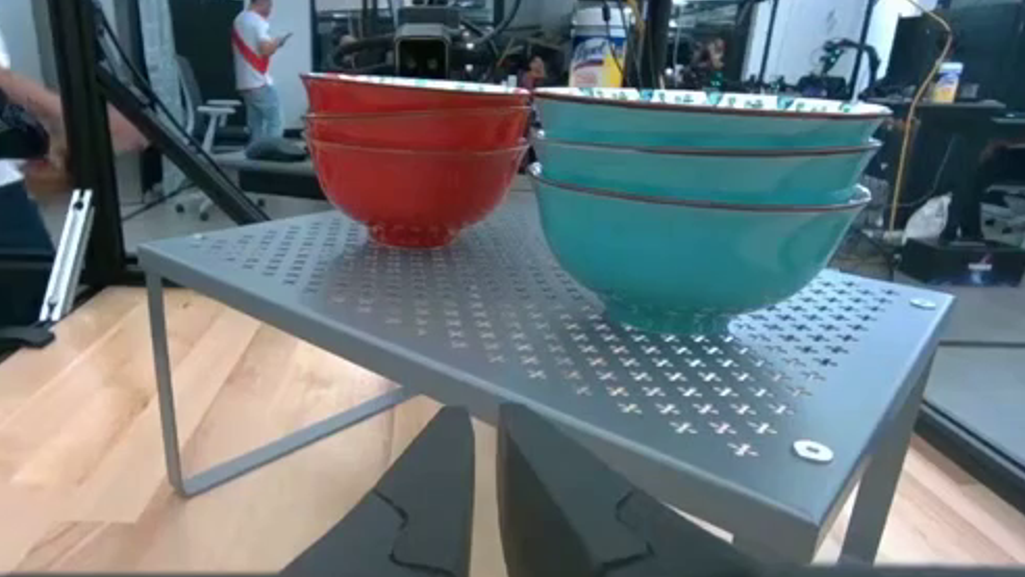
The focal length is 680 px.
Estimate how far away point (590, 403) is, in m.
0.20
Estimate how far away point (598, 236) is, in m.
0.22
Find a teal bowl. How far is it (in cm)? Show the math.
Location: (684, 263)
Edges: (549, 245), (824, 264)
Size in the image = √((824 - 549)² + (264 - 245)²) = 276 px
True size ≈ 8.8 cm
Distance from the camera = focal length · true size / size in the image = 680 · 8.8 / 276 = 21.7 cm
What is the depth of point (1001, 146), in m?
3.82
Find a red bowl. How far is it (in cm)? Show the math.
Location: (415, 194)
Edges: (325, 193), (502, 196)
Size in the image = √((502 - 325)² + (196 - 193)²) = 177 px
True size ≈ 8.9 cm
Distance from the camera = focal length · true size / size in the image = 680 · 8.9 / 177 = 34.2 cm
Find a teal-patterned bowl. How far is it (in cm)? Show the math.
Location: (590, 115)
Edges: (537, 114), (877, 124)
Size in the image = √((877 - 537)² + (124 - 114)²) = 340 px
True size ≈ 10.1 cm
Distance from the camera = focal length · true size / size in the image = 680 · 10.1 / 340 = 20.2 cm
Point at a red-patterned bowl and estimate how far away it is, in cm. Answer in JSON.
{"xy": [340, 94], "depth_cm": 30.0}
